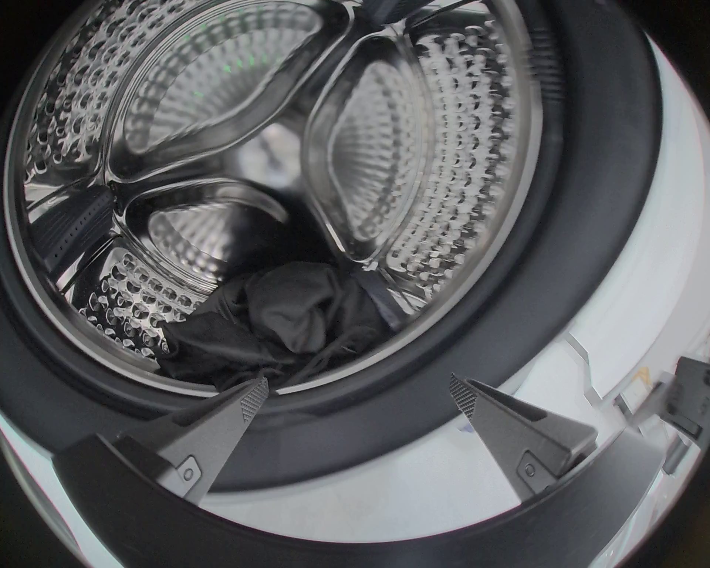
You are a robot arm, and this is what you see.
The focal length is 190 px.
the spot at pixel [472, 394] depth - 7.0 centimeters
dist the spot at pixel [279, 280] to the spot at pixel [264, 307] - 2.6 centimeters
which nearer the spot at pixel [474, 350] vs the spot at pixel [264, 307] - the spot at pixel [474, 350]
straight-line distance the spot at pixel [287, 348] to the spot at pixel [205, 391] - 7.7 centimeters
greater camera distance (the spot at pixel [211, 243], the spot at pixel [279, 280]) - the spot at pixel [211, 243]
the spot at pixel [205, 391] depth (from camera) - 10.9 centimeters
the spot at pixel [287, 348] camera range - 16.0 centimeters
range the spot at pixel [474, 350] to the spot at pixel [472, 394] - 5.8 centimeters
